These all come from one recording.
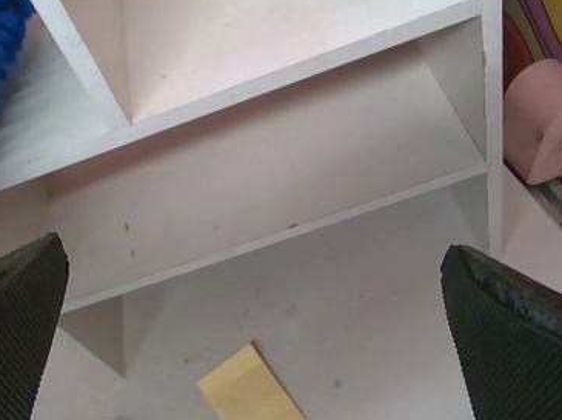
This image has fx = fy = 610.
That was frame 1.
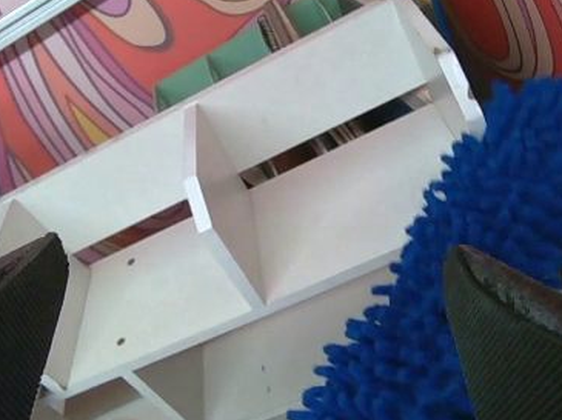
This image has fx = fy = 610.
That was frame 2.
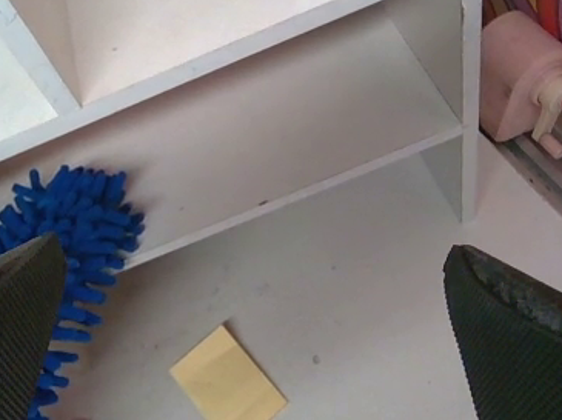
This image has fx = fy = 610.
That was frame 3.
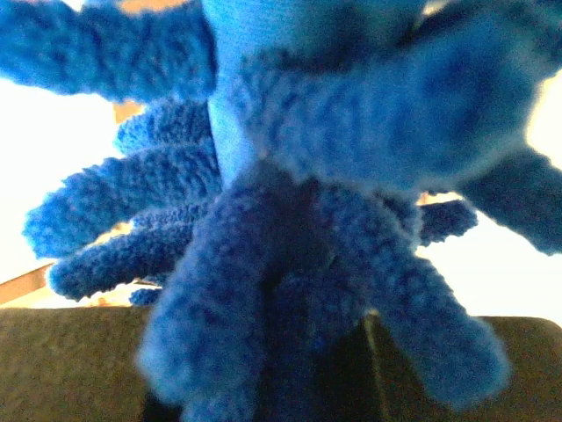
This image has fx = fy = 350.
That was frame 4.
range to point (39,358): 1.2 inches
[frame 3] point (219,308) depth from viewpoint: 18.9 inches
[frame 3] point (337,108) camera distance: 15.6 inches
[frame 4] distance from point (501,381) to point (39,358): 1.7 inches
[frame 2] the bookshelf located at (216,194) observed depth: 17.6 inches
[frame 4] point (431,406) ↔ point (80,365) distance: 1.3 inches
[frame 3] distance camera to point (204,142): 16.1 inches
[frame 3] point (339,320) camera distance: 17.8 inches
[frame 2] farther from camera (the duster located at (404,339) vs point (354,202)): point (354,202)
